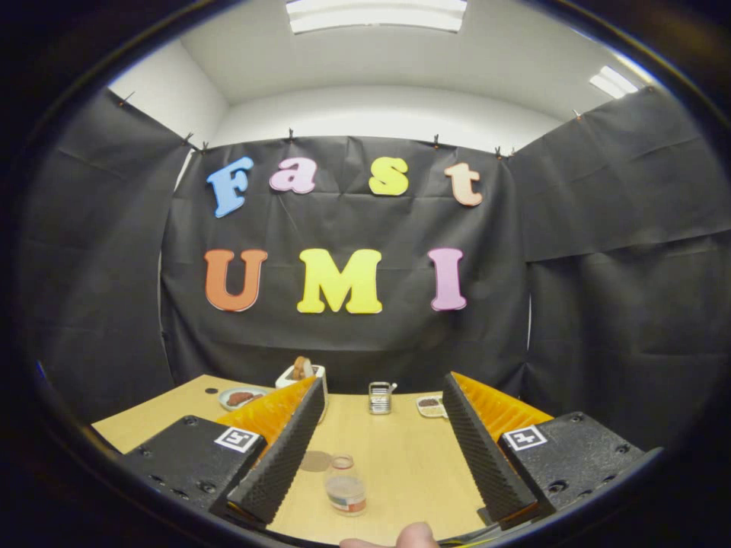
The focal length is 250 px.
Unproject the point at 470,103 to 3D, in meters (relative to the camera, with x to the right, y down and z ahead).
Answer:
(0.768, -1.521, 1.347)

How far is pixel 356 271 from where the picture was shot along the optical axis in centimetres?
102.2

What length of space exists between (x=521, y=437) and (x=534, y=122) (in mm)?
2310

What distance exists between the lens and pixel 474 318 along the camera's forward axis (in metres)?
0.969

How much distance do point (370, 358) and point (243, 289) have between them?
0.637 m

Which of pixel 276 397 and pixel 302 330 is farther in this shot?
pixel 302 330

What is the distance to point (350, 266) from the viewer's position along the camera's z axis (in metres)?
1.029

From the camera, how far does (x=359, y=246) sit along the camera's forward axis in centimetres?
105.5

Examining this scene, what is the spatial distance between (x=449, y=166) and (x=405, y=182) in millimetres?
293

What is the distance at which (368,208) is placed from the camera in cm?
110.0

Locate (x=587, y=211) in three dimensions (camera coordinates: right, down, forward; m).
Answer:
(0.873, -0.301, 0.667)

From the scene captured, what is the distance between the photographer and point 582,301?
2.241 ft

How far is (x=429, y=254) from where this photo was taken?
1.025 m

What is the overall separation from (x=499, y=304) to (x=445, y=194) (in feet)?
2.122

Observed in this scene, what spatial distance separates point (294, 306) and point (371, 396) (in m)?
0.509

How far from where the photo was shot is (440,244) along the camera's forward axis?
104.5cm

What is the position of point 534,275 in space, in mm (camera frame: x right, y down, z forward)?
(774, -2, 965)

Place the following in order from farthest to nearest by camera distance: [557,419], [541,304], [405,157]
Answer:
[405,157] → [541,304] → [557,419]

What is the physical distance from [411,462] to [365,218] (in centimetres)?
104.5

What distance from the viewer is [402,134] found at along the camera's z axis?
1254 mm

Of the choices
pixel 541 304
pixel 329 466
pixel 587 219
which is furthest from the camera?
pixel 541 304

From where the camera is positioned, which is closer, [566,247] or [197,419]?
[197,419]

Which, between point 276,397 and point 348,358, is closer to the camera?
point 276,397
